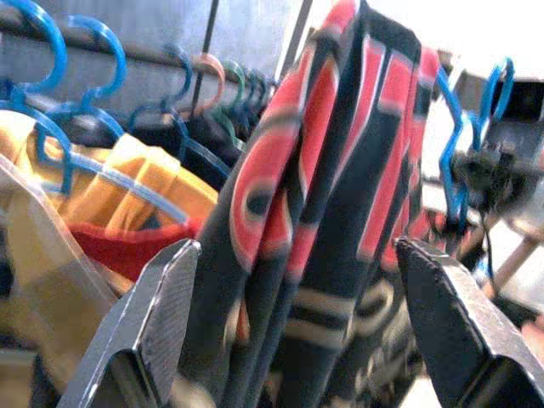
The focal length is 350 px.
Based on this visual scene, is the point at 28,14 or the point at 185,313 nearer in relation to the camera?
the point at 185,313

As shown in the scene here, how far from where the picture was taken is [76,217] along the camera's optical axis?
0.26 m

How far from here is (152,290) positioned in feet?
0.26

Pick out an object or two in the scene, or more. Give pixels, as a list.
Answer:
- shirt (340, 213)

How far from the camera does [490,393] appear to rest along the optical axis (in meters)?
0.07

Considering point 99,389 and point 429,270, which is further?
point 429,270

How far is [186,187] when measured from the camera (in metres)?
0.29

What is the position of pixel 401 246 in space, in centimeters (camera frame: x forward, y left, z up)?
(10.7, -3.9, -1.4)

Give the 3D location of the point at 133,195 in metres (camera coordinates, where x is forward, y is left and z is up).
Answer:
(0.275, 0.113, 0.004)

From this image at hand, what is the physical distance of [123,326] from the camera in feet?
0.23

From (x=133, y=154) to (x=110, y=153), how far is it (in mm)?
26

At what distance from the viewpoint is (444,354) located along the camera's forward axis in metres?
0.08

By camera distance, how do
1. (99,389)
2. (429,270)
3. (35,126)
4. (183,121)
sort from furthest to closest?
(183,121), (35,126), (429,270), (99,389)

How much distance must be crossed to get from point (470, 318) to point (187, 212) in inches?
9.79

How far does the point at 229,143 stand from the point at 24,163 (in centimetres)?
21.8

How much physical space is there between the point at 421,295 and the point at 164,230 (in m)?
0.22

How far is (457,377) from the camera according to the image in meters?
0.07

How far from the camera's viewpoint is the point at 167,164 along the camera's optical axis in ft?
0.94
